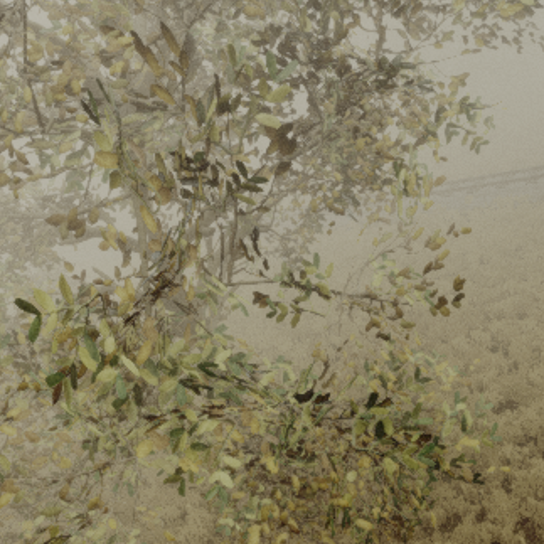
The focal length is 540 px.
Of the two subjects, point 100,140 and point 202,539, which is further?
point 202,539

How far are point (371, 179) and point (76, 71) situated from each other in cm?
596

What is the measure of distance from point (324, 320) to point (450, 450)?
7295mm

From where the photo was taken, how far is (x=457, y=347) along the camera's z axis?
13.9 m

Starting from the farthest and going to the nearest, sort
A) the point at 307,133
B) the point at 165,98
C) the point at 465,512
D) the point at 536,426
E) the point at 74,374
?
the point at 536,426 > the point at 465,512 > the point at 307,133 > the point at 165,98 > the point at 74,374

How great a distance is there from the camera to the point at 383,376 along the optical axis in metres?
6.82

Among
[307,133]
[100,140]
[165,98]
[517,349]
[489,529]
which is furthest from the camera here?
[517,349]

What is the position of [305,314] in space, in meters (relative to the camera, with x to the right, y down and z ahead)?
(1.14, 1.57, 18.42)

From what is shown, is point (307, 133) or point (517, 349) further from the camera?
point (517, 349)

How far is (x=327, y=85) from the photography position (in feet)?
20.0

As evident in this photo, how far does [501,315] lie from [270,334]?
6.82 metres

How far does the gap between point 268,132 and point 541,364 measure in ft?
31.6

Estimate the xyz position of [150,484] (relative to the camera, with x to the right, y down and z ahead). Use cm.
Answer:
(-287, 505, 1208)

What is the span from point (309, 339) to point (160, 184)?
1304cm

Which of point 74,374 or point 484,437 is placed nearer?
point 74,374

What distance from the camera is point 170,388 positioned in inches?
179

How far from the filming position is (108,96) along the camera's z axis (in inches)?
137

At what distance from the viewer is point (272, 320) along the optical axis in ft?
64.2

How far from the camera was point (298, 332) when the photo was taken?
16.9 m

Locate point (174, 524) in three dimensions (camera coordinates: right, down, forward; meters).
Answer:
(-2.04, 5.29, 10.55)

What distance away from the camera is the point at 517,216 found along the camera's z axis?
2181cm
